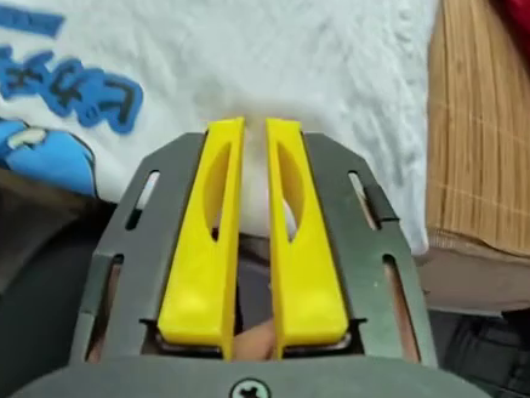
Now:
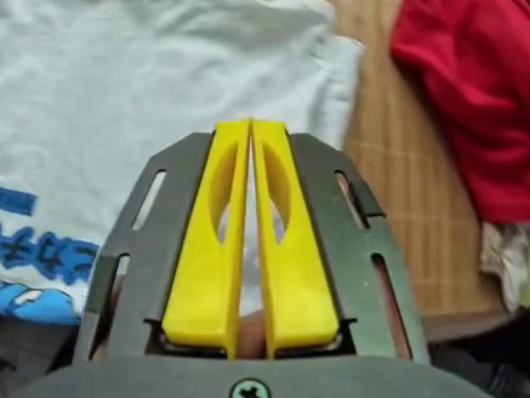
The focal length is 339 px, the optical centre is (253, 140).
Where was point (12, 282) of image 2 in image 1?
[9, 117]
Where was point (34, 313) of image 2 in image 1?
[33, 166]
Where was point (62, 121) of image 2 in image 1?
out of view
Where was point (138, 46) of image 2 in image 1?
out of view
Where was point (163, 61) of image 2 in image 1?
out of view
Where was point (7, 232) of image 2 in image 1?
[18, 56]
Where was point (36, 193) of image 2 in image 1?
[67, 14]
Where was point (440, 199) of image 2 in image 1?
[527, 122]
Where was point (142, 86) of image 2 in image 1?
out of view
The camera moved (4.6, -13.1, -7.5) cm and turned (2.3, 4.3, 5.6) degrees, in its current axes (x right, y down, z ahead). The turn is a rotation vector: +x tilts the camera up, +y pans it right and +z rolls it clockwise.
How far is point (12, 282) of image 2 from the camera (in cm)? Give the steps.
In image 1: (9, 117)
Lens distortion: too large to triangulate
Depth ≈ 27.2 cm
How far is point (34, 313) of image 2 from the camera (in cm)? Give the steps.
In image 1: (33, 166)
Lens distortion: too large to triangulate
Depth ≈ 26.9 cm
